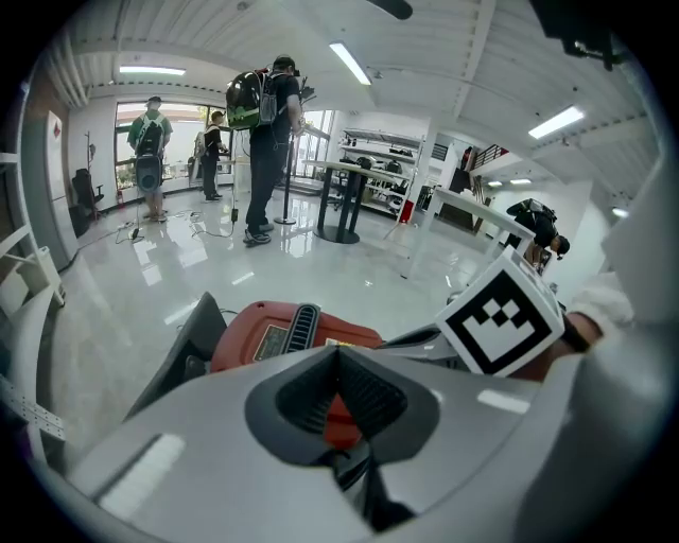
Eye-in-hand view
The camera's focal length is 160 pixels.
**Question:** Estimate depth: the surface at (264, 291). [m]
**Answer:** 0.862 m

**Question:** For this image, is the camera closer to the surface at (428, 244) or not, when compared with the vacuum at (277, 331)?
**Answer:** no

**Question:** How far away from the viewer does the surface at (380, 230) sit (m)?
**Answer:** 2.355 m

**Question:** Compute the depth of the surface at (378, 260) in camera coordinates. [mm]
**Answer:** 1456 mm

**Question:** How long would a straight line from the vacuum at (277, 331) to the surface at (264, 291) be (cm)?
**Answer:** 72.1 cm

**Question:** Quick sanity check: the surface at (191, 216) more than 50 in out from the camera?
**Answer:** yes

